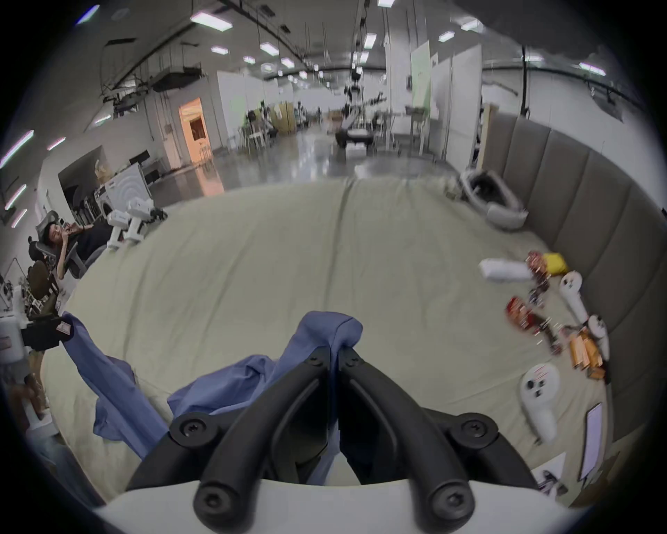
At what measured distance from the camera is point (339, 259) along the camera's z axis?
0.389m

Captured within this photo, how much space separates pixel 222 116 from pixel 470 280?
7394mm

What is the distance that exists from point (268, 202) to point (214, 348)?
19.84 inches

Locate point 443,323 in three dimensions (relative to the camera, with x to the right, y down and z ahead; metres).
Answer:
(0.171, 0.088, 0.270)

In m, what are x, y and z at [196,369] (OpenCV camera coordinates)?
(-0.212, 0.157, 0.233)

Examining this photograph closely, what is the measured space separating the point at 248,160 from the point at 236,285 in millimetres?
4498

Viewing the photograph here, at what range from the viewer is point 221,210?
624mm

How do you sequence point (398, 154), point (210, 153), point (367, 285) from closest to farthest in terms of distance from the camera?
1. point (367, 285)
2. point (398, 154)
3. point (210, 153)

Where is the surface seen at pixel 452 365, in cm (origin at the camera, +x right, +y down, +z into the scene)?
(16.6, 13.7, 22.2)

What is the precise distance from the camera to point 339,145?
10.888 ft

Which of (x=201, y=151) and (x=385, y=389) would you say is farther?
(x=201, y=151)

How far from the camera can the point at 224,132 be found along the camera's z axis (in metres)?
4.815

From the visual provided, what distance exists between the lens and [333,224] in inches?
19.03

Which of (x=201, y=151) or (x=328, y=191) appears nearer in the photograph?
(x=328, y=191)

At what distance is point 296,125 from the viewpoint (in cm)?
524.3

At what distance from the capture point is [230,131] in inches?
191.82

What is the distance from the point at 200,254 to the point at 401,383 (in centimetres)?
51.8

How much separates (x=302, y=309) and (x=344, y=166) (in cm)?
269.4

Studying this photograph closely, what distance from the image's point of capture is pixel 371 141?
3.128m

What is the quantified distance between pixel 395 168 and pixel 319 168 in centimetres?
107.4

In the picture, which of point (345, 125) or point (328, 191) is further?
point (345, 125)

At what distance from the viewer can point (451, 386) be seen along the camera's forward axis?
0.663 feet

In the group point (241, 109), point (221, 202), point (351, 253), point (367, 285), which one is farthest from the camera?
point (241, 109)
